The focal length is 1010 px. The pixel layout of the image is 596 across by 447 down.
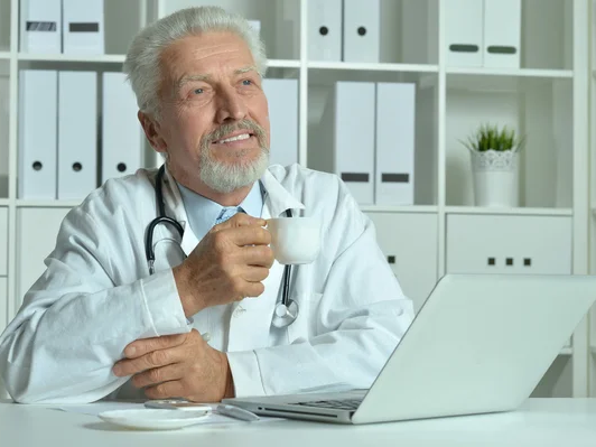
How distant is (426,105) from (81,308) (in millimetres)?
2075

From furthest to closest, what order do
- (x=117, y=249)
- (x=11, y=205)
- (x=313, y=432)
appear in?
(x=11, y=205)
(x=117, y=249)
(x=313, y=432)

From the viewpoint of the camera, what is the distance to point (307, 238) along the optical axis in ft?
4.81

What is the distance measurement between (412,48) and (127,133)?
104 centimetres

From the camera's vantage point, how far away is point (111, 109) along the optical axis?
9.80 feet

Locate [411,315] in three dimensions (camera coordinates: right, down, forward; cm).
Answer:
(19, 15, 170)

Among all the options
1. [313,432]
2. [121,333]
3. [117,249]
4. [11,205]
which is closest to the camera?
[313,432]

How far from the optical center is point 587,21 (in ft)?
10.8

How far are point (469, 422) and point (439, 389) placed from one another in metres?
0.06

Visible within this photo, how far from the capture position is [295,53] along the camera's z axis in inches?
124

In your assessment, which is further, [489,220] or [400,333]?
[489,220]

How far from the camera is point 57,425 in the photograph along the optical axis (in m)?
1.17

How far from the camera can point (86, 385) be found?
1473mm

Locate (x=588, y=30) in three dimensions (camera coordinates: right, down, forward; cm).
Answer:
(95, -63, 330)

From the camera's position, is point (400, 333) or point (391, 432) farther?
point (400, 333)

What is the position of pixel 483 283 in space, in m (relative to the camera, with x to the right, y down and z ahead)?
(0.20, 0.06, 1.08)

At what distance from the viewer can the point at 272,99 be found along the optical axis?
306cm

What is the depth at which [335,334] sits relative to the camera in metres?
1.61

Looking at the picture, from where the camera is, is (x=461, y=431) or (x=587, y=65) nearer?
(x=461, y=431)

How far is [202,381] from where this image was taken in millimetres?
1458

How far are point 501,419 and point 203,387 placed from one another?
449 mm

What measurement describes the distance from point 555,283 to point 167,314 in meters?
0.56

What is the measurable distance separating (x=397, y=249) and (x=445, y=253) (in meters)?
0.16
